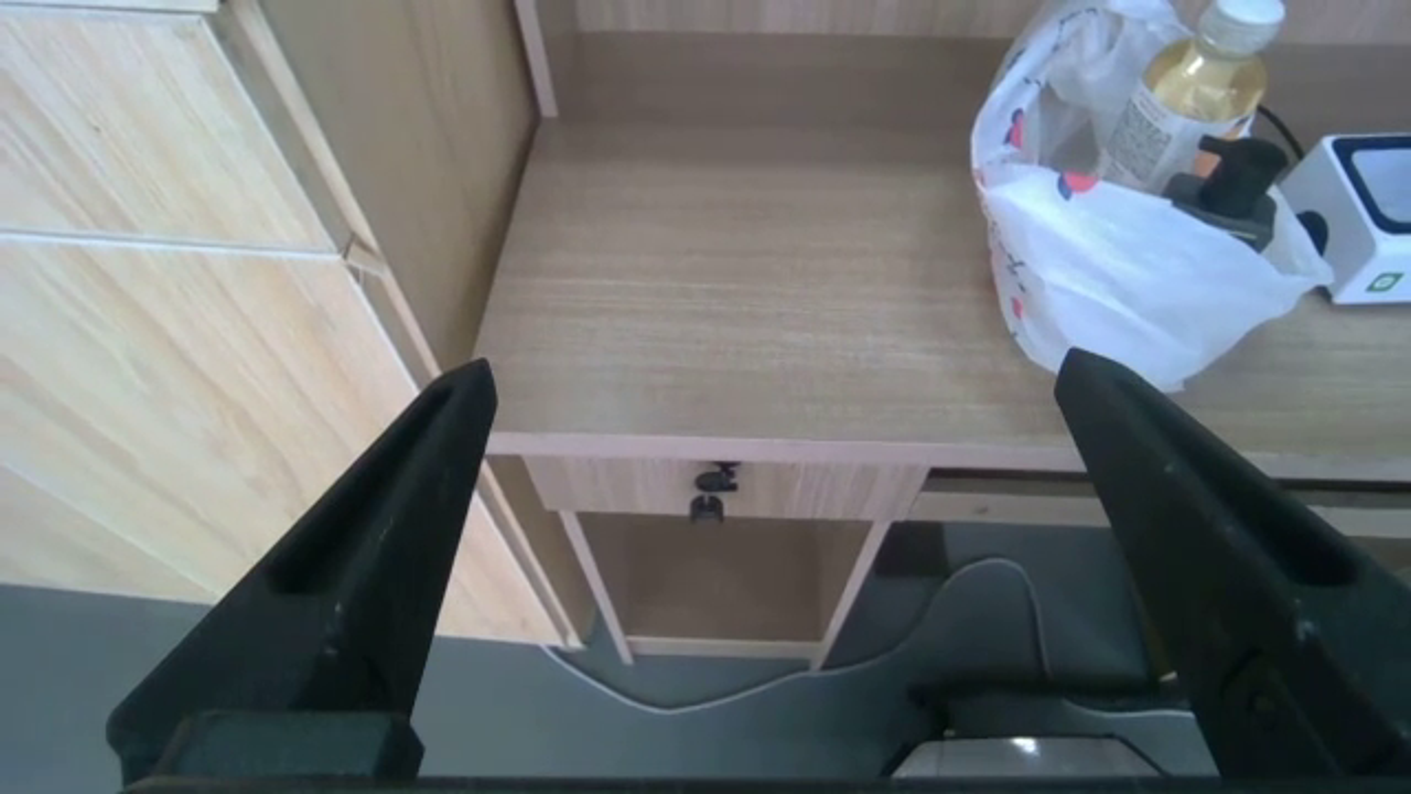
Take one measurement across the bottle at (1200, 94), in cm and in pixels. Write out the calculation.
True size ≈ 6.9 cm
Endpoints: (1149, 65), (1248, 122)
Size in the image = √((1248 - 1149)² + (122 - 65)²) = 114 px
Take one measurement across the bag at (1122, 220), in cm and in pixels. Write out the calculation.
True size ≈ 26.3 cm
Endpoints: (1015, 42), (1207, 362)
Size in the image = √((1207 - 1015)² + (362 - 42)²) = 373 px
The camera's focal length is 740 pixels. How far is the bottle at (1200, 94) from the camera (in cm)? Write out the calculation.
Depth = focal length × true size / size in the image = 740 × 6.9 / 114 = 44.8 cm
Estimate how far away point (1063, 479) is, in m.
0.533
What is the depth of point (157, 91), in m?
0.322
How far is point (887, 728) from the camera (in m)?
1.035
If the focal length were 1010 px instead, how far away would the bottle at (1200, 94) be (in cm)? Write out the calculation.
Depth = focal length × true size / size in the image = 1010 × 6.9 / 114 = 61.1 cm
